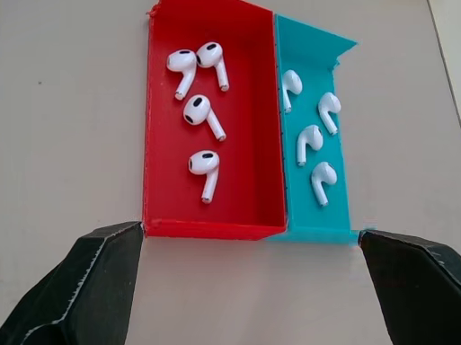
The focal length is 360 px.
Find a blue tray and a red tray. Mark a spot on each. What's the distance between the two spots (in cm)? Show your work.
Blue tray: at (308, 49), depth: about 27.4 cm
Red tray: at (246, 210), depth: about 22.6 cm
Gap in the image plane: about 13.5 cm
Depth gap = 27.4 - 22.6 = 4.8 cm
Straight-line distance = sqrt(gap in the image plane^2 + depth gap^2) = sqrt(13.5^2 + 4.8^2) = 14.3 cm
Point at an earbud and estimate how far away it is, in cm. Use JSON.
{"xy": [204, 162], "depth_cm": 21.1}
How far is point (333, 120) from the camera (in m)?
0.282
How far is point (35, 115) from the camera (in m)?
0.191
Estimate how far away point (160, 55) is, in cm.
23.0
